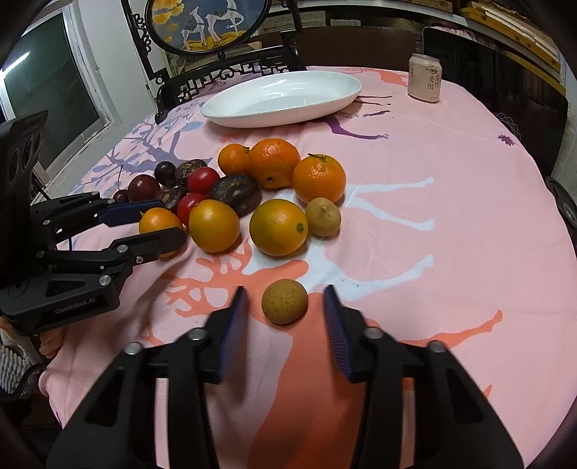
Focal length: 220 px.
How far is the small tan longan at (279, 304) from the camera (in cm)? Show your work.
True size ≈ 2.6 cm
Endpoints: (263, 312), (306, 291)
Size in pixels = √((306 - 263)² + (312 - 291)²) = 48 px
Distance = focal length × true size / size in pixels = 220 × 2.6 / 48 = 11.9 cm
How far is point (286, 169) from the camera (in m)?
0.169
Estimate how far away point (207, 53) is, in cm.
37.5
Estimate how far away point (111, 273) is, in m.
0.092
